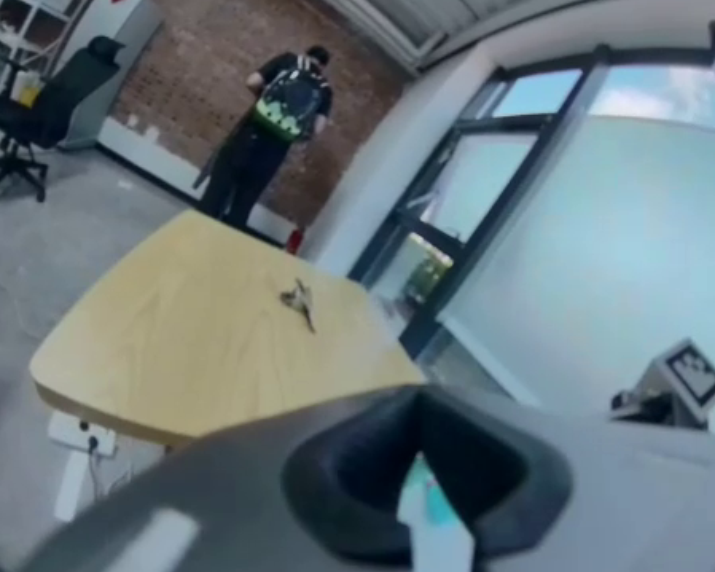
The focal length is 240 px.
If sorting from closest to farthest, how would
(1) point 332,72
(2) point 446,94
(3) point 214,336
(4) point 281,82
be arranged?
(3) point 214,336
(4) point 281,82
(2) point 446,94
(1) point 332,72

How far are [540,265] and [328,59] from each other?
2004 millimetres

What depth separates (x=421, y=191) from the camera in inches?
66.41

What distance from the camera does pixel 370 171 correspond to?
1769 mm

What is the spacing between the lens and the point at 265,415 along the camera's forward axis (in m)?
0.280

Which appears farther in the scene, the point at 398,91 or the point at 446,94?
the point at 398,91

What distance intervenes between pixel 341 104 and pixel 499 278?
2504mm

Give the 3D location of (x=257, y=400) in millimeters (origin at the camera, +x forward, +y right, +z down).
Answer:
(292, -130, 143)

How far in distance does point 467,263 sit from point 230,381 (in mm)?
934

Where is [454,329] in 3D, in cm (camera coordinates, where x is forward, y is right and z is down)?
(99.8, 42.3, 19.8)

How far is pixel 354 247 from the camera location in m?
1.845

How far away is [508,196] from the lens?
86.1cm

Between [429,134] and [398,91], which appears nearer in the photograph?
[429,134]

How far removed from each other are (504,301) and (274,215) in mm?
2526

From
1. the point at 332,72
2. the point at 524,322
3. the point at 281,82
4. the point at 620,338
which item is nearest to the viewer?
the point at 620,338

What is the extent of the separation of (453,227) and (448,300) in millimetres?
592

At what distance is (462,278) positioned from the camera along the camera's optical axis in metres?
0.971

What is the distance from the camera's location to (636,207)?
1.489 ft

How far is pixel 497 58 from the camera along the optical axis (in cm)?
122.9

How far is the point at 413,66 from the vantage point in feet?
6.653

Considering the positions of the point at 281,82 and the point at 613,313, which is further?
the point at 281,82

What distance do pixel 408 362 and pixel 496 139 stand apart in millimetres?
1562

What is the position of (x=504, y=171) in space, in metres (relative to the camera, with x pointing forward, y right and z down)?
(1.136, 0.837, -0.681)
